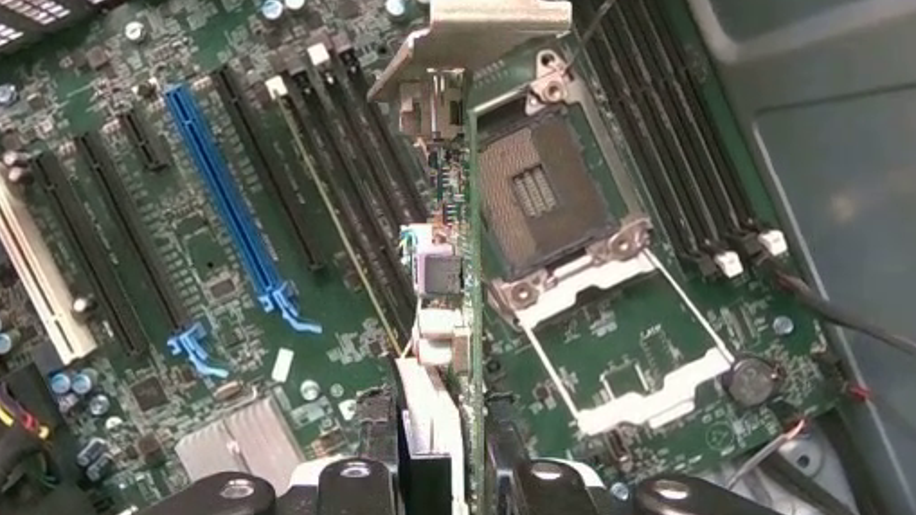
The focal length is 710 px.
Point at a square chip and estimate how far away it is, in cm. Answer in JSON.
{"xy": [544, 204], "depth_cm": 29.5}
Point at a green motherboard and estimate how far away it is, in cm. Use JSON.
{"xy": [243, 15], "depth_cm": 28.9}
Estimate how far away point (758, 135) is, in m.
0.291
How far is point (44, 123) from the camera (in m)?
0.289
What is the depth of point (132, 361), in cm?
29.5
